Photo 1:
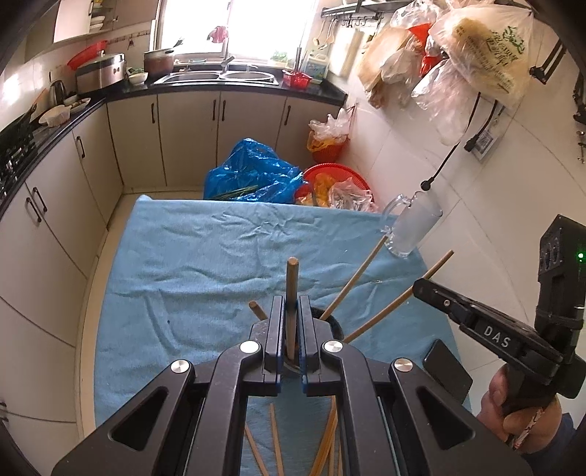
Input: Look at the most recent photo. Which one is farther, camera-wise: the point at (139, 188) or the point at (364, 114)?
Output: point at (139, 188)
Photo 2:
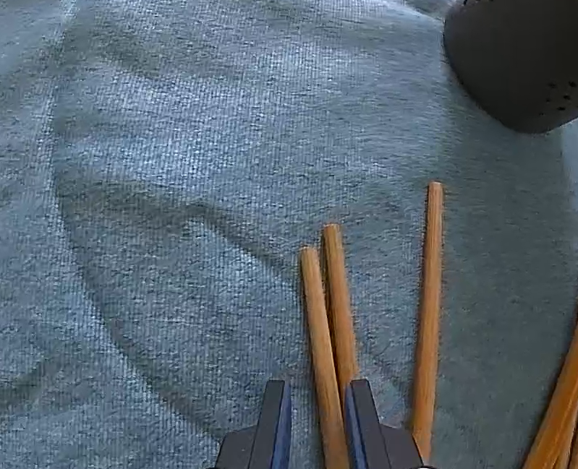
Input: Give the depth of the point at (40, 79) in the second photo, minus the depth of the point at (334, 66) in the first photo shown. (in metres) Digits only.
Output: -0.986
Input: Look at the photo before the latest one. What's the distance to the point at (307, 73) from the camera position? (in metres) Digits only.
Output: 1.278
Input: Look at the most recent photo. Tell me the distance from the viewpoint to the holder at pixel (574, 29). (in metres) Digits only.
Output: 0.128
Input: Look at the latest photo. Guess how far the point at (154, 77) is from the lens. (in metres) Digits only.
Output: 0.137
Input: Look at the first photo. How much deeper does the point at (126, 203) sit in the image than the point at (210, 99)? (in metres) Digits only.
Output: 0.287
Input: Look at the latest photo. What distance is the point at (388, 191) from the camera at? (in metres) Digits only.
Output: 0.156
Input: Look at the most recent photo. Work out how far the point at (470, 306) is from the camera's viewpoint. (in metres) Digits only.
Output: 0.158
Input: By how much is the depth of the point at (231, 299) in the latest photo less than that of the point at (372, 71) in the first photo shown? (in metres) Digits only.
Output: 0.552
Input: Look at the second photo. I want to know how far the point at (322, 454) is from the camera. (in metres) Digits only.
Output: 0.130
